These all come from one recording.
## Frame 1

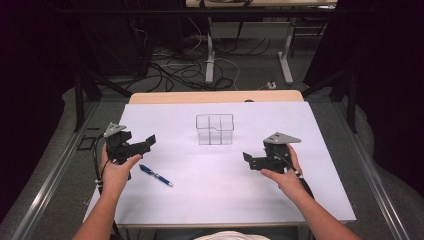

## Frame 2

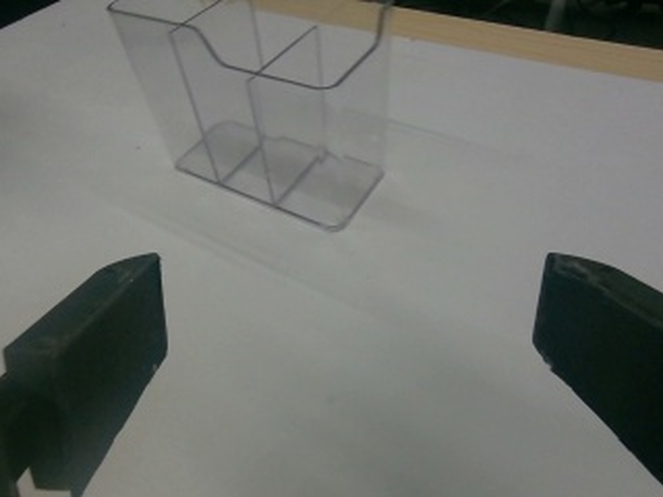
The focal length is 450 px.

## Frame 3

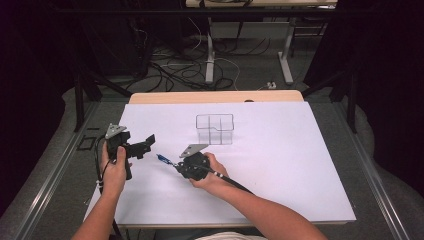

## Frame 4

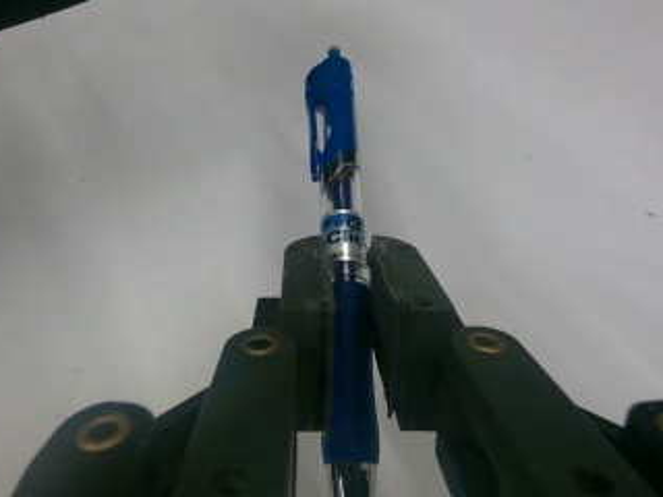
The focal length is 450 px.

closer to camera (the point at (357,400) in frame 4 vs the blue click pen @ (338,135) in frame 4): the point at (357,400) in frame 4
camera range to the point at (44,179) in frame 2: 0.290 m
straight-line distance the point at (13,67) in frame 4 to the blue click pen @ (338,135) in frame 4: 0.222 m
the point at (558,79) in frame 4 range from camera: 0.207 m
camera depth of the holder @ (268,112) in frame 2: 0.202 m
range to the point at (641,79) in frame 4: 0.204 m
